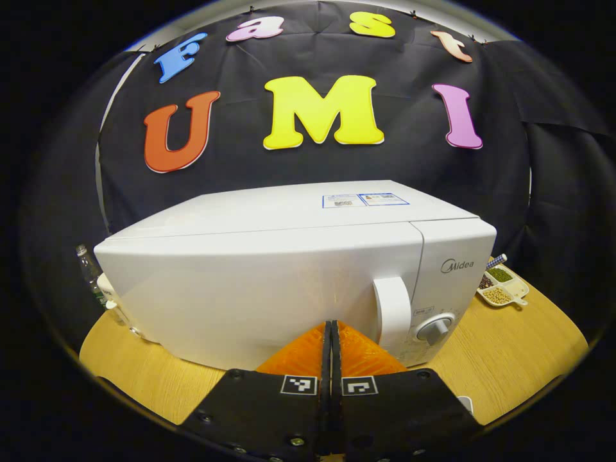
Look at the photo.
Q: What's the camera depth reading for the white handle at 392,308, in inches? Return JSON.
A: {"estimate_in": 4.3}
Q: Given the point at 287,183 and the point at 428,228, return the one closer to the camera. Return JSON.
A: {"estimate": "point at 428,228"}
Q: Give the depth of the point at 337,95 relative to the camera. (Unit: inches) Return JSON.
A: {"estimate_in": 19.1}
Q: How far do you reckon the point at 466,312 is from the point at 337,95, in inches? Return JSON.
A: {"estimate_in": 27.9}
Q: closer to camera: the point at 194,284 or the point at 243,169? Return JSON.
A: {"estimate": "point at 194,284"}
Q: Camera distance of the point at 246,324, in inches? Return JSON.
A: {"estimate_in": 5.9}
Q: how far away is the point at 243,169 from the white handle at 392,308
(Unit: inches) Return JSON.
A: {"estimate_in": 22.2}
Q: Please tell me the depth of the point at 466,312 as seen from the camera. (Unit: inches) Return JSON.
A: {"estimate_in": 10.4}
